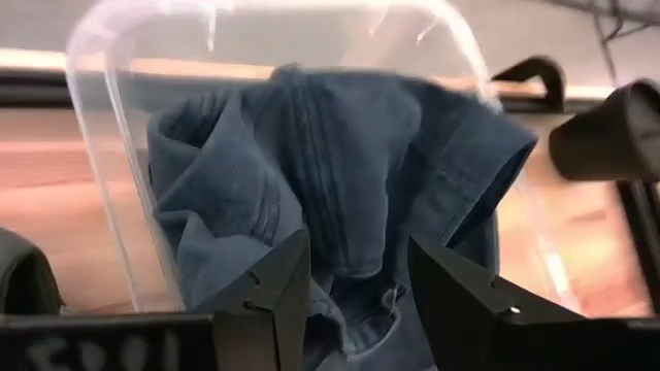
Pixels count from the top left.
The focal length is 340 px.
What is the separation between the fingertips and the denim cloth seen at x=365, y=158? around 2.2 inches
